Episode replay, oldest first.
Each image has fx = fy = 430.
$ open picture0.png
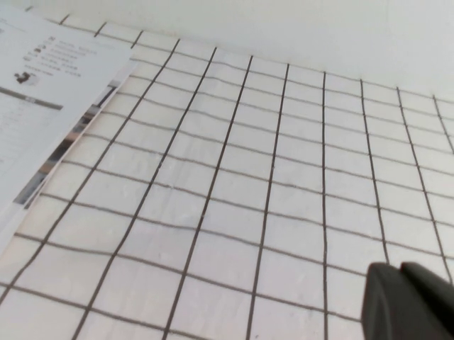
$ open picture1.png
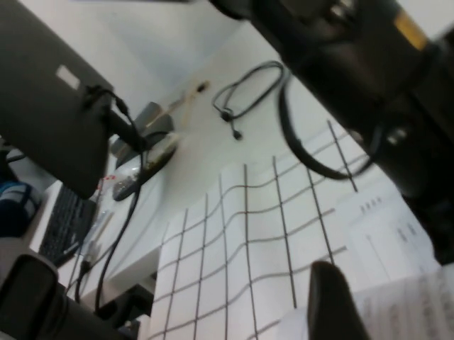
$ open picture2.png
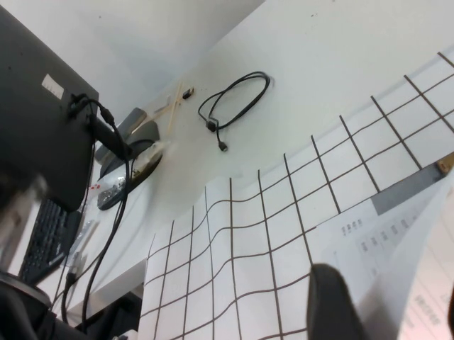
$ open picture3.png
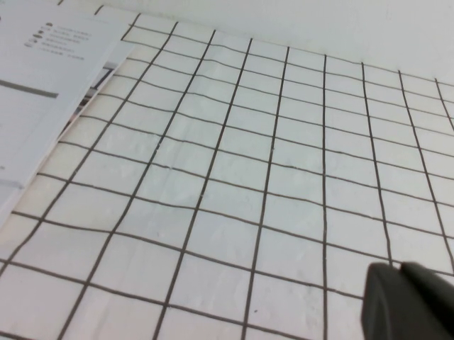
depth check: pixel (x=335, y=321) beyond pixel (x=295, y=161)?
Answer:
no
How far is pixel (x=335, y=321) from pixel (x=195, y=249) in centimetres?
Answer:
10.1
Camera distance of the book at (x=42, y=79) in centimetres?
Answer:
39.3
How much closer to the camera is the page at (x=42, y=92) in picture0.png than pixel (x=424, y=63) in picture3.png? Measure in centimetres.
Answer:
15.1
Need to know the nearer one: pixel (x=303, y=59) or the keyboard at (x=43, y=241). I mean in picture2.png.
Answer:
pixel (x=303, y=59)
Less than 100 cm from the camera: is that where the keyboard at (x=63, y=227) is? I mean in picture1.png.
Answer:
yes
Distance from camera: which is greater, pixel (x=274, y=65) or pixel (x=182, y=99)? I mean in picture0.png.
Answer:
pixel (x=274, y=65)
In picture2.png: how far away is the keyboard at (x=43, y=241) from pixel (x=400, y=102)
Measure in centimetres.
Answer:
66.4
